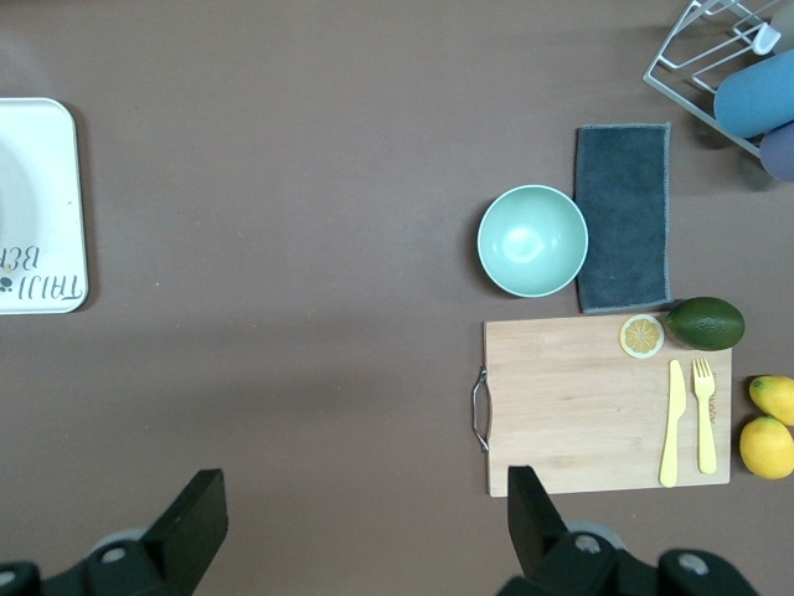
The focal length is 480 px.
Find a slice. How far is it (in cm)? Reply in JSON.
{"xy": [640, 332], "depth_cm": 61.9}
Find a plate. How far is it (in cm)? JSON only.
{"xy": [42, 241], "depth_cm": 60.6}
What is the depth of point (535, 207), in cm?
59.4
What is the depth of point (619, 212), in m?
0.61
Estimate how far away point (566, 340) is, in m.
0.62
